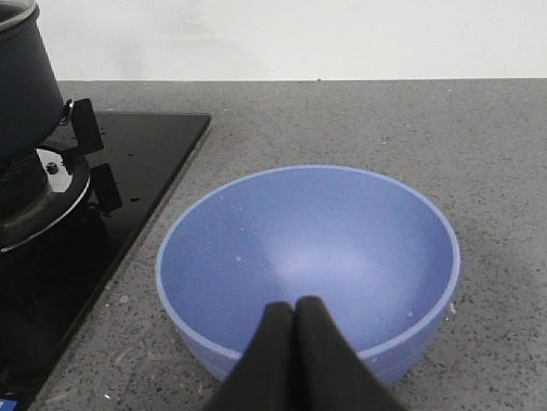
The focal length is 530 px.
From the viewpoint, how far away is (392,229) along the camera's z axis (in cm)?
31.0

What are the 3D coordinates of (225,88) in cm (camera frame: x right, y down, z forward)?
(-5.6, -13.7, 62.3)

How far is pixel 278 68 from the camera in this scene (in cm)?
62.8

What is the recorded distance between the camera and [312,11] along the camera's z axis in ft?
1.912

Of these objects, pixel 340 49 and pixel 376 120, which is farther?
pixel 340 49

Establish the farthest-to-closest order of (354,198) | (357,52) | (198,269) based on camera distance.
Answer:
(357,52) > (354,198) > (198,269)

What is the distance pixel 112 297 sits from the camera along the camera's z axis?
0.354 m

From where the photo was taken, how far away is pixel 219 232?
0.314 meters

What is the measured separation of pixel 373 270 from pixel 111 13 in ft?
1.544

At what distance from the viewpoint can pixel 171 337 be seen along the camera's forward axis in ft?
1.053

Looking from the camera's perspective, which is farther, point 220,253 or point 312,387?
point 220,253

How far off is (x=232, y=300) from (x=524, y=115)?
1.182 ft

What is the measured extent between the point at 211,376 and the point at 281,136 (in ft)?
0.917

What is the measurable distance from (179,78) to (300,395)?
0.607m

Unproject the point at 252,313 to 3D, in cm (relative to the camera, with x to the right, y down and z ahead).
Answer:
(-1.2, 6.4, 31.7)

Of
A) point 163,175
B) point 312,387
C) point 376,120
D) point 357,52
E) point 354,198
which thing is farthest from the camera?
point 357,52

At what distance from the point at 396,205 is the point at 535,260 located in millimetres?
114

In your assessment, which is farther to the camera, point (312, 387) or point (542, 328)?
point (542, 328)

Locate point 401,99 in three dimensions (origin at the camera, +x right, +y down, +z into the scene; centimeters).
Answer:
(13.7, -11.4, 56.1)

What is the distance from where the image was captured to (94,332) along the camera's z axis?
1.085 feet

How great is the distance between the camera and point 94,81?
67.5cm

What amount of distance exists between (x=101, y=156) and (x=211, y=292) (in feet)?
0.835

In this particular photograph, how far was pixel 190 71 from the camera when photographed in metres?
0.649
